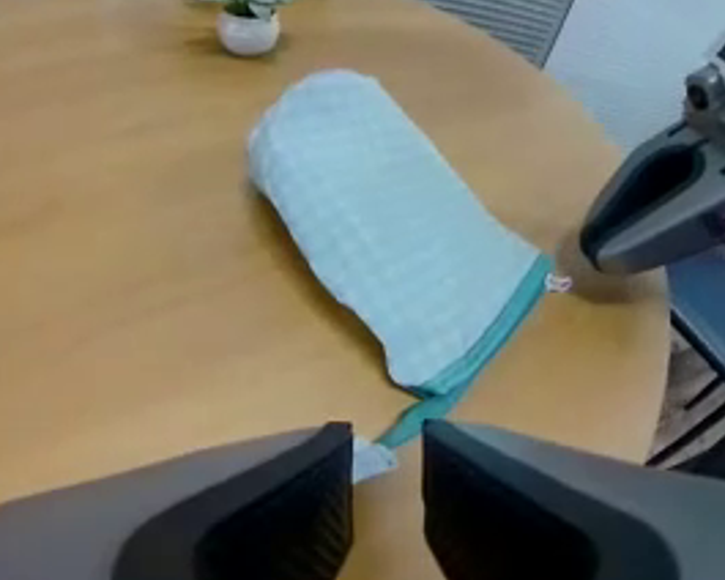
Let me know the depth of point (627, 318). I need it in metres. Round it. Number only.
0.26
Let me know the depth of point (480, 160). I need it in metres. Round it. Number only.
0.34
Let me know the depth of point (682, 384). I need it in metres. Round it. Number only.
1.17
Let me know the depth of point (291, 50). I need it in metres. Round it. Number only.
0.40
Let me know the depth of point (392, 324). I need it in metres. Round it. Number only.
0.20
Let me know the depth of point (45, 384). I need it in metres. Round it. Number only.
0.17
